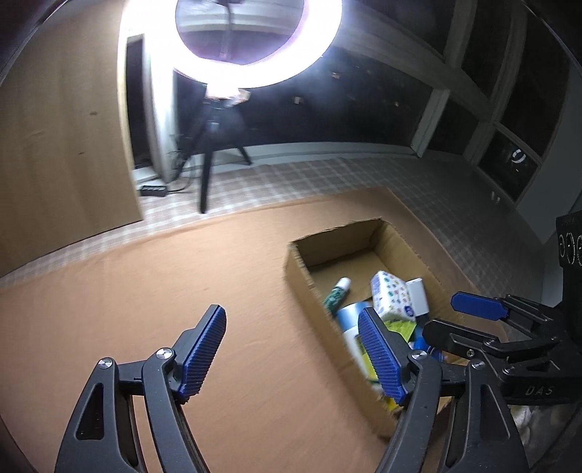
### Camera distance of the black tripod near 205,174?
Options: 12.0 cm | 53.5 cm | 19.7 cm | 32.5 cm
32.5 cm

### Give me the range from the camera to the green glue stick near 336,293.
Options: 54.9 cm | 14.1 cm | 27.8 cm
27.8 cm

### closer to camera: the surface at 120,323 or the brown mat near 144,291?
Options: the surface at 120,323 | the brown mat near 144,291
the surface at 120,323

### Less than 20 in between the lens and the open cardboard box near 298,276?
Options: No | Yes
Yes

